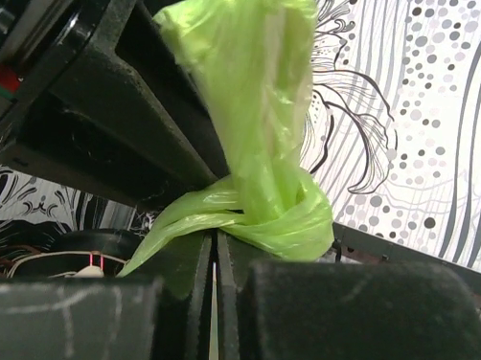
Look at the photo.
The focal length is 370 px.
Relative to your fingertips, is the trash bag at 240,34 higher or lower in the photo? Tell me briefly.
The trash bag at 240,34 is higher in the photo.
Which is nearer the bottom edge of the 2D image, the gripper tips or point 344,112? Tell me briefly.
The gripper tips are closer to the bottom edge than point 344,112.
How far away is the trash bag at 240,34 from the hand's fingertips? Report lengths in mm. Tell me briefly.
76 millimeters from the fingertips.
